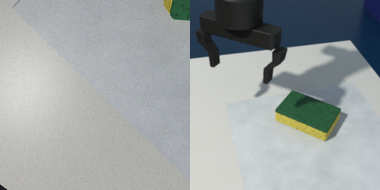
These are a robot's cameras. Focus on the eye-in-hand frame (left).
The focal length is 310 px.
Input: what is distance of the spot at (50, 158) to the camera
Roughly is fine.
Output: 323 millimeters
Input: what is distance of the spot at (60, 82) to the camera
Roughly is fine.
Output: 274 millimeters
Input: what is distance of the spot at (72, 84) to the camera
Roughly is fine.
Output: 275 millimeters
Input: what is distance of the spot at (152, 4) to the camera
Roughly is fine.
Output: 236 millimeters
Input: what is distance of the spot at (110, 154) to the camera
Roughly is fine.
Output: 321 millimeters
